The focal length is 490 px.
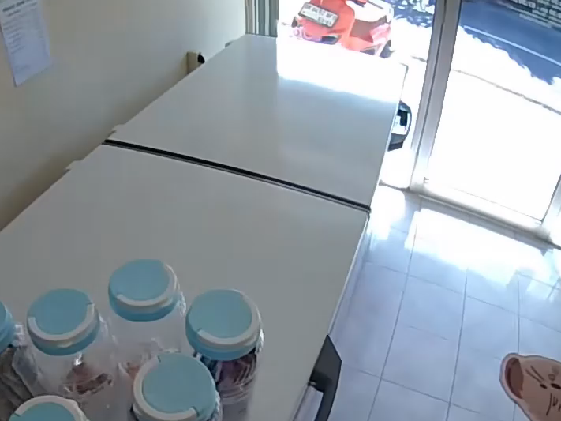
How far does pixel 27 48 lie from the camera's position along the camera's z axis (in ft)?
3.48

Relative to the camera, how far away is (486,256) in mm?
2349

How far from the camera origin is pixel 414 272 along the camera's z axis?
224.6 cm

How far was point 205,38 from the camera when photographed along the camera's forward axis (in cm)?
236.1

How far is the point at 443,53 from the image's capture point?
224.1 centimetres

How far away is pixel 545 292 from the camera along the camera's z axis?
8.009 ft

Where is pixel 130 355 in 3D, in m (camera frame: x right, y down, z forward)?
(-0.215, 0.211, 0.656)

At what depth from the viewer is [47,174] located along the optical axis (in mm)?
1122

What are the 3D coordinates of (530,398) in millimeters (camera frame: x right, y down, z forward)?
(1062, 683, 1675)

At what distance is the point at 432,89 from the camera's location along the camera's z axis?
237.8 cm

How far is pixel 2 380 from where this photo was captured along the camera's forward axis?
0.51 metres
